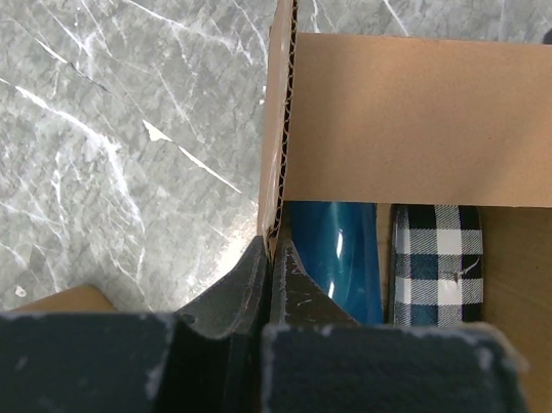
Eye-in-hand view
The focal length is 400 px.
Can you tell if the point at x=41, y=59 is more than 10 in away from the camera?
yes
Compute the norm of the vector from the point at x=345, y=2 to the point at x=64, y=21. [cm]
23.2 cm
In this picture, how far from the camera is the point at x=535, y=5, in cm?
29.8 cm
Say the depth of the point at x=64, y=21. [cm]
33.5 cm
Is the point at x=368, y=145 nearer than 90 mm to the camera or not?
no
